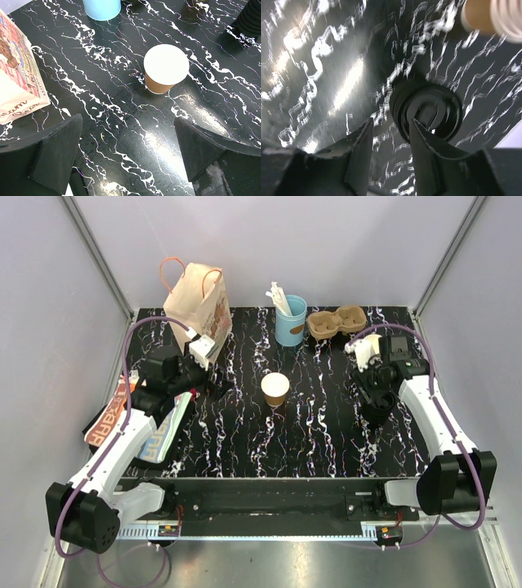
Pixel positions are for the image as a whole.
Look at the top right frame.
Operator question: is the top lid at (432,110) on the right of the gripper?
yes
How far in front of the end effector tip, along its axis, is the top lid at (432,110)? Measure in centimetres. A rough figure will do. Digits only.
5
